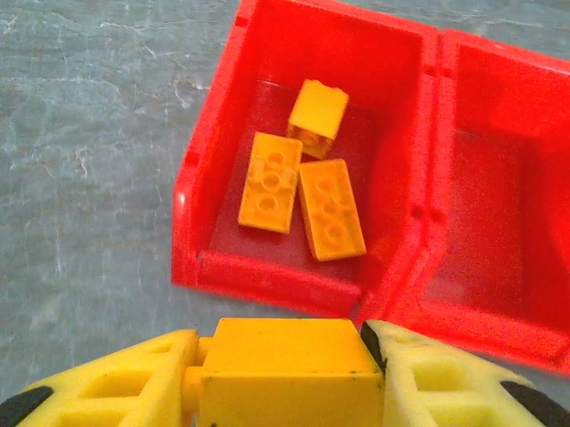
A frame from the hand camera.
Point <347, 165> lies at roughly 0.259 metres from the camera.
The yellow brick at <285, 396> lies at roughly 0.075 metres from the camera.
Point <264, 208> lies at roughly 0.219 metres from the camera.
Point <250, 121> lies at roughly 0.261 metres from the camera.
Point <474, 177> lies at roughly 0.268 metres from the camera.
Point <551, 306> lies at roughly 0.218 metres from the camera.
